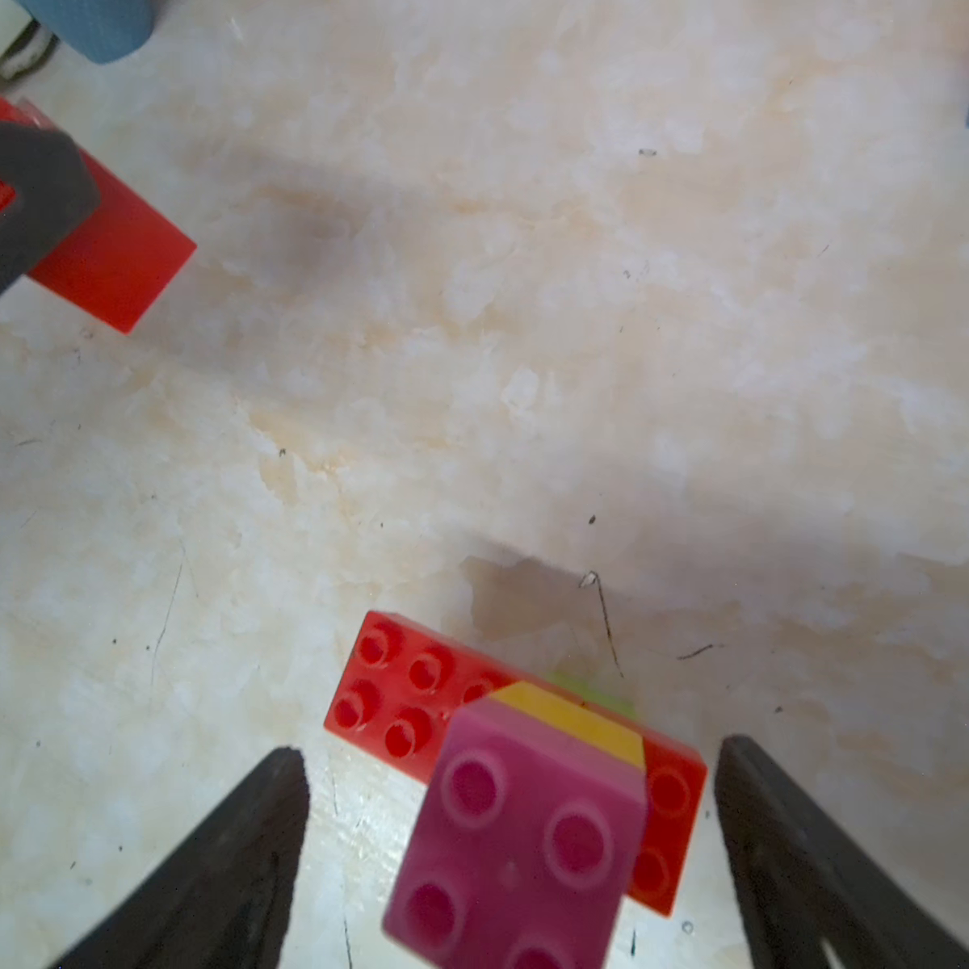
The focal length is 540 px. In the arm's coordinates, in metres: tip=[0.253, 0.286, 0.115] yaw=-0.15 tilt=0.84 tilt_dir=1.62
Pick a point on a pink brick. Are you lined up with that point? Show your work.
Pink brick: pixel (520, 848)
Where the gripper would land, going straight down: (514, 776)
Offset right in the picture ≈ 0.004 m
Offset up in the picture ≈ -0.006 m
Picture right, in the arm's axes = (cos(yaw), sin(yaw)) = (cos(-0.15), sin(-0.15)) = (0.989, -0.149)
Picture up, in the arm's axes = (-sin(yaw), cos(yaw)) = (0.149, 0.989)
Move = offset right × picture right + offset up × picture up = 0.004 × (0.989, -0.149) + (-0.006) × (0.149, 0.989) = (0.003, -0.007) m
New position = tip + move = (0.253, 0.286) + (0.003, -0.007) = (0.256, 0.279) m
Length of the move = √(0.003² + (-0.007)²) = 0.008 m
Lined up (within 0.02 m)? 0.008 < 0.02, so yes
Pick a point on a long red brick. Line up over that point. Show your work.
Long red brick: pixel (420, 698)
Where the gripper would land, going straight down: (514, 776)
Offset right in the picture ≈ -0.036 m
Offset up in the picture ≈ 0.011 m
Picture right, in the arm's axes = (cos(yaw), sin(yaw)) = (cos(-0.15), sin(-0.15)) = (0.989, -0.149)
Picture up, in the arm's axes = (-sin(yaw), cos(yaw)) = (0.149, 0.989)
Move = offset right × picture right + offset up × picture up = -0.036 × (0.989, -0.149) + 0.011 × (0.149, 0.989) = (-0.034, 0.016) m
New position = tip + move = (0.253, 0.286) + (-0.034, 0.016) = (0.219, 0.302) m
Length of the move = √((-0.034)² + 0.016²) = 0.038 m
Lined up before moving (within 0.02 m)? 0.038 ≥ 0.02, so no
